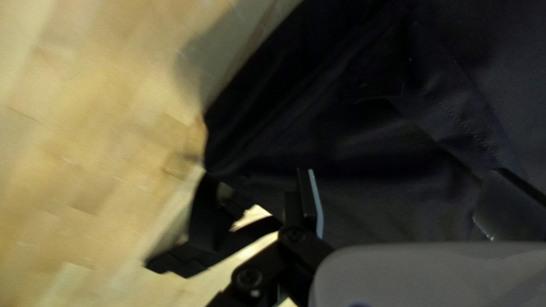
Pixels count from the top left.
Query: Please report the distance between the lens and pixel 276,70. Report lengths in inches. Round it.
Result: 11 in
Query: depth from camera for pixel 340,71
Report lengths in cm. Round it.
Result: 28 cm
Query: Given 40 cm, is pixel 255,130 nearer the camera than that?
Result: yes
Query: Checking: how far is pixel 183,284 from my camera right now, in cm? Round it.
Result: 40 cm
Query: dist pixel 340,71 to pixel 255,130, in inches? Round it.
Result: 4 in
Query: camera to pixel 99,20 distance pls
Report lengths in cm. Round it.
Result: 25 cm
